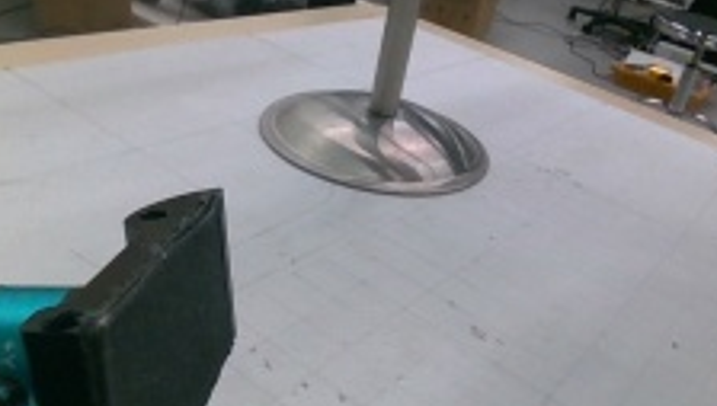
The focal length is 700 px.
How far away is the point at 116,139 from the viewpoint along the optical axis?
0.393 m

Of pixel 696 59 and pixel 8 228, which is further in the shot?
pixel 696 59

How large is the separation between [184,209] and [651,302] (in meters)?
0.301

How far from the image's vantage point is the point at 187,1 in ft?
8.185

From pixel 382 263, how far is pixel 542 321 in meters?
0.078

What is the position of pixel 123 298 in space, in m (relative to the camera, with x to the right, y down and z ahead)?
(-0.024, 0.010, 0.072)

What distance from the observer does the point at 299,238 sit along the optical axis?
1.102 ft

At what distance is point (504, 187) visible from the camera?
16.61 inches

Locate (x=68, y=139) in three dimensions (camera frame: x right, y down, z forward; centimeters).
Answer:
(-15.4, -3.4, 38.4)

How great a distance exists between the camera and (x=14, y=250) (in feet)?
0.967

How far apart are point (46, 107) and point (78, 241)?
13.9cm

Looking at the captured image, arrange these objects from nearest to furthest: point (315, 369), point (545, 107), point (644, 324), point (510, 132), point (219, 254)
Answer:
1. point (219, 254)
2. point (315, 369)
3. point (644, 324)
4. point (510, 132)
5. point (545, 107)

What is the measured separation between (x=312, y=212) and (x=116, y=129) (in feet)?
0.422

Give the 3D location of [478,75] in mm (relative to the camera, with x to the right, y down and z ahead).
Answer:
(107, -114, 610)

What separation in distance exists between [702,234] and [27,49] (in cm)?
45.4

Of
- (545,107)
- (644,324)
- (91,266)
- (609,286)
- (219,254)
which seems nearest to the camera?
(219,254)

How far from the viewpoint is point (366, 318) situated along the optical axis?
29.1 centimetres

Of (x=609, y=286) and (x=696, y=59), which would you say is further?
(x=696, y=59)

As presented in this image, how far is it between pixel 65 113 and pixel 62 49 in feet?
0.351

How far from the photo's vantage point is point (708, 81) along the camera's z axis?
109.84 inches

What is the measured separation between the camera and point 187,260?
8.7 cm

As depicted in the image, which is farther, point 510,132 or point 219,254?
point 510,132

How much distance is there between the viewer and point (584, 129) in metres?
0.539
